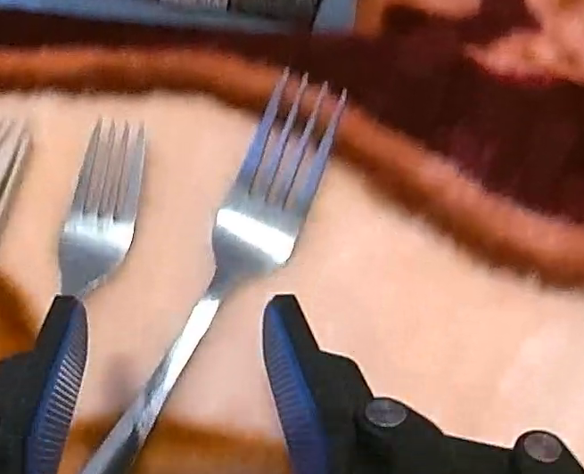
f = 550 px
Of the point at (30,143) and the point at (547,53), the lower depth value goes to the point at (30,143).
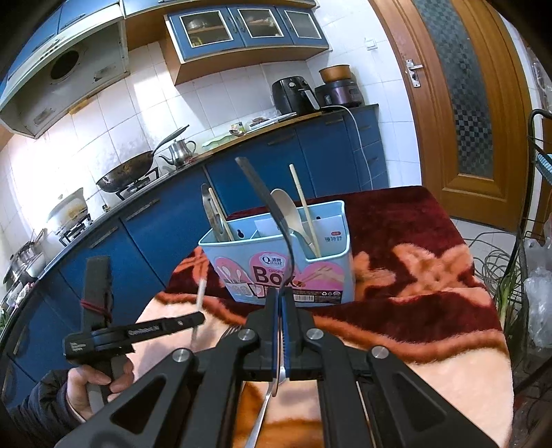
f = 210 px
Of the point at (440,337) and the point at (99,173), the lower depth value goes to the point at (440,337).
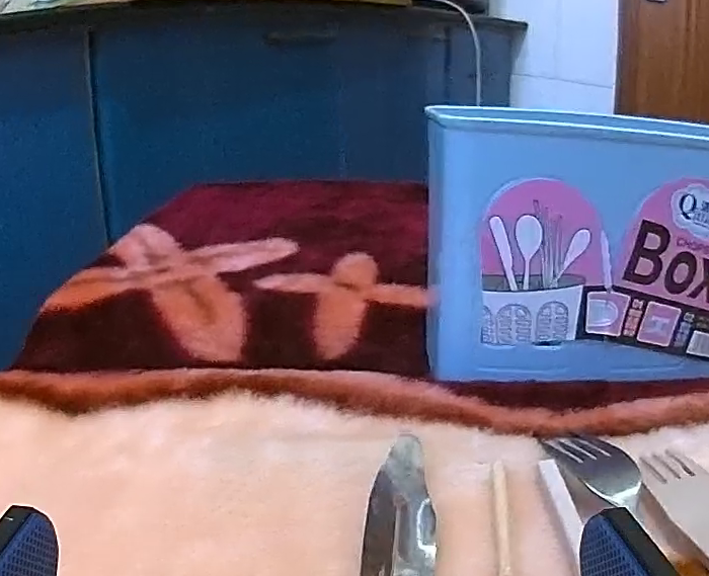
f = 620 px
Of the point at (312,477) and the point at (597,337), the lower depth value goes to the point at (312,477).
